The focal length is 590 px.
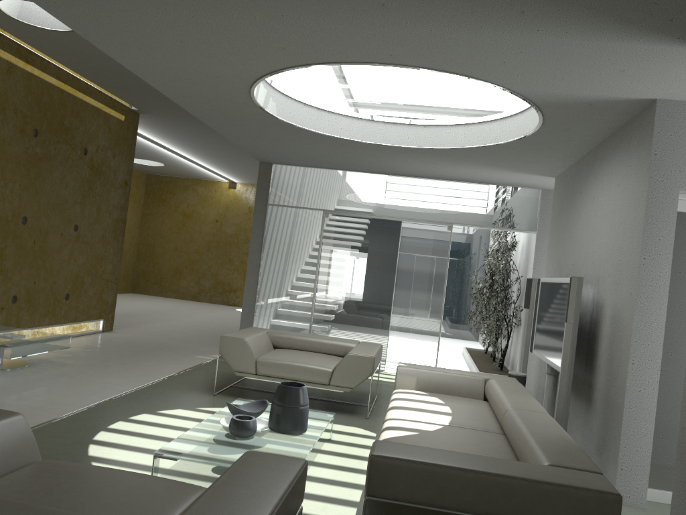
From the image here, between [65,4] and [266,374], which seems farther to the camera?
[266,374]

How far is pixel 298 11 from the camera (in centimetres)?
326

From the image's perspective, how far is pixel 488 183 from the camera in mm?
8000

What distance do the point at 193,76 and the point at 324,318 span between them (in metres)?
4.28

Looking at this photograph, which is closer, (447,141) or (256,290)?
(447,141)

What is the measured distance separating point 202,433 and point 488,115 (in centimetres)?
397

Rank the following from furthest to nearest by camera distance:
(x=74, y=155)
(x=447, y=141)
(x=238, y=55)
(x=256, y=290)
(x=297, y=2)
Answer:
(x=256, y=290)
(x=74, y=155)
(x=447, y=141)
(x=238, y=55)
(x=297, y=2)

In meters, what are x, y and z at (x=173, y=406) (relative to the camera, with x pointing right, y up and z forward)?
(-1.44, -1.26, 5.05)

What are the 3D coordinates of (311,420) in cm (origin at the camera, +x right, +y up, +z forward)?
(-23, -119, 433)

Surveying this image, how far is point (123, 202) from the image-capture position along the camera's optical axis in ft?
28.9

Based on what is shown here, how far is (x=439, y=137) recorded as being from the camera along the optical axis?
619 cm

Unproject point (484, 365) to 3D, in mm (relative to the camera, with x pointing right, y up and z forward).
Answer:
(2163, -1649, 9111)

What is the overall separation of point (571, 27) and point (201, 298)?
14.0 metres

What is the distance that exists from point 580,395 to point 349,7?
3654 millimetres

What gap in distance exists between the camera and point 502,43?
133 inches

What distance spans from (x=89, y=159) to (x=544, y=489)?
7211 mm

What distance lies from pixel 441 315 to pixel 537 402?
3.97 m

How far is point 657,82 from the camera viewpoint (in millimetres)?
3692

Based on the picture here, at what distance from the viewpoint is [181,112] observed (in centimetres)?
858

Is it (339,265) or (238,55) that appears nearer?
(238,55)

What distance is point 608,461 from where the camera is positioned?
411 centimetres

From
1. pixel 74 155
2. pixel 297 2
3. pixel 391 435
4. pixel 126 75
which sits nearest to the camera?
pixel 297 2

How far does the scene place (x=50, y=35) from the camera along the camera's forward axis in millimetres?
5949
